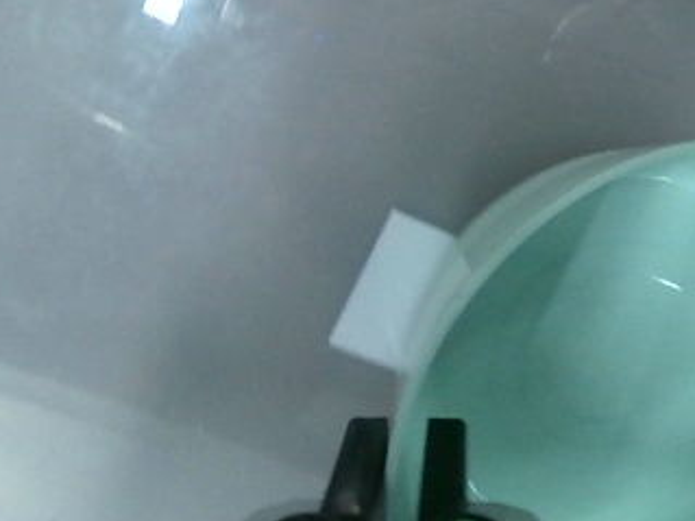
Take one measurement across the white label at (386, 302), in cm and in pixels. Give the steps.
True span ≈ 3.7 cm
Edge pixels: (362, 361), (422, 220)
Apparent span = √((422 − 362)² + (361 − 220)²) = 153 px
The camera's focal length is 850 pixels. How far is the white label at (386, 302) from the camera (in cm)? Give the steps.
Distance = focal length × true span ÷ apparent span = 850 × 3.7 ÷ 153 = 20.6 cm
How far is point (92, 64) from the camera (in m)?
0.172
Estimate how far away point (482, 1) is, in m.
0.178
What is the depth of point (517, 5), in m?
0.180
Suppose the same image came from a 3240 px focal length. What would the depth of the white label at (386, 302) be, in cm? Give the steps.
Distance = focal length × true span ÷ apparent span = 3240 × 3.7 ÷ 153 = 78.4 cm
